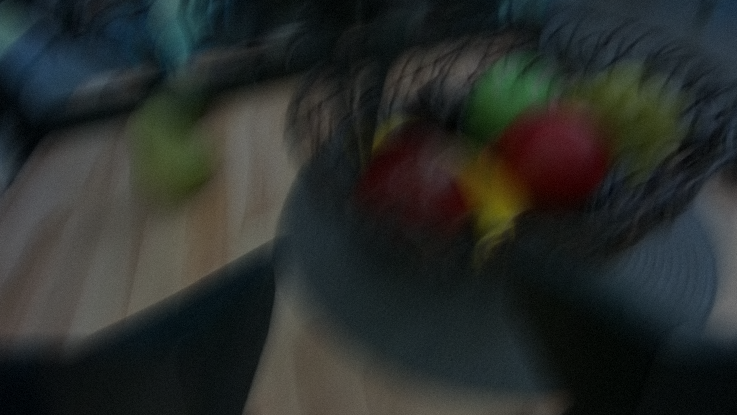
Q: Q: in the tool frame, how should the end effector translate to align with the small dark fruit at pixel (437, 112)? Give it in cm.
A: 5.6 to the right, then 1.2 up
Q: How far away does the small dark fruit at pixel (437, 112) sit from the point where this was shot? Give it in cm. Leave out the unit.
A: 36.1
